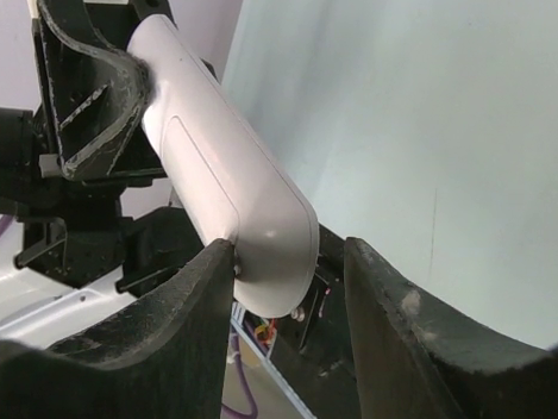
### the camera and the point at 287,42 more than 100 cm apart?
no

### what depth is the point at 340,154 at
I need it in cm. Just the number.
46.6

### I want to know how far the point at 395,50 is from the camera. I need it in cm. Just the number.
41.9

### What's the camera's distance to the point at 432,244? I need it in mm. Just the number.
368

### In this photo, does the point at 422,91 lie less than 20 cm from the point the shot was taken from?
no

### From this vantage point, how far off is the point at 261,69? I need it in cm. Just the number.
61.2

